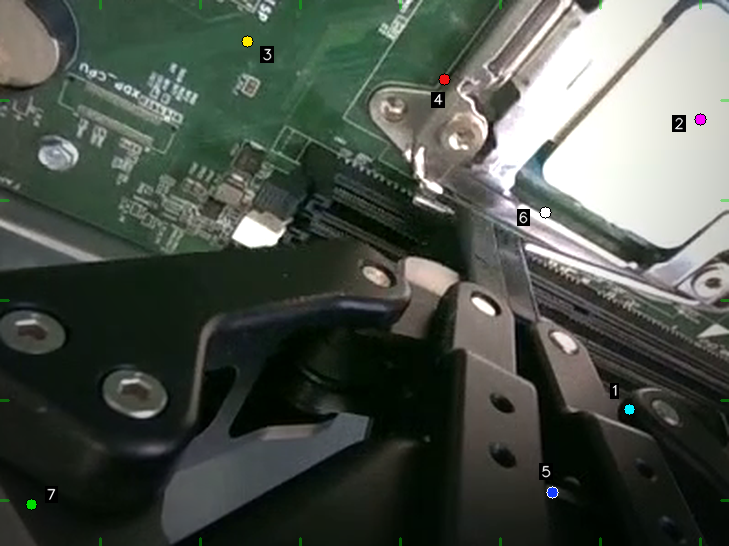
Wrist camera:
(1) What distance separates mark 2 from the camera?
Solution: 13.0 centimetres
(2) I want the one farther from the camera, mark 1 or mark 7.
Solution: Mark 1
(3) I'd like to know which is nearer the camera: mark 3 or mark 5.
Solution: Mark 5
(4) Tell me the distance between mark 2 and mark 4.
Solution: 4.8 centimetres
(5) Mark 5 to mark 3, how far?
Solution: 9.5 centimetres
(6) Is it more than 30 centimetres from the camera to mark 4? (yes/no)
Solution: No
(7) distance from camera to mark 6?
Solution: 15.2 centimetres
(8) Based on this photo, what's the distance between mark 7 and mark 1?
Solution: 8.6 centimetres
